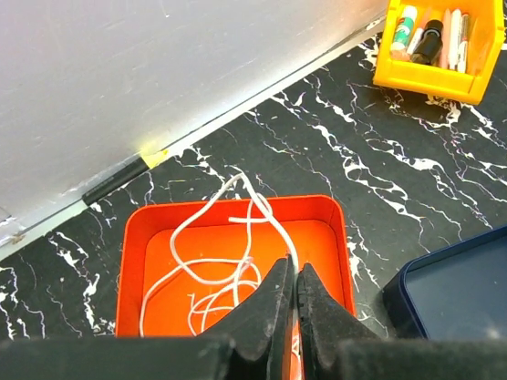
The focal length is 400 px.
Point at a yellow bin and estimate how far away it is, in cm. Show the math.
Position in the image: (434, 81)
Endpoints: (384, 31), (497, 54)
Size in the image = sqrt((497 - 384)**2 + (54 - 31)**2) = 115 px
Real size ~ 12.0 cm
Distance from the camera = focal length * real size / size in the image = 400 * 12.0 / 115 = 41.7 cm
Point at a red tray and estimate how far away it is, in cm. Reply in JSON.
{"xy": [308, 214], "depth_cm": 37.8}
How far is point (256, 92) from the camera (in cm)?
45.7
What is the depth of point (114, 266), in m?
0.370
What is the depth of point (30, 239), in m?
0.379
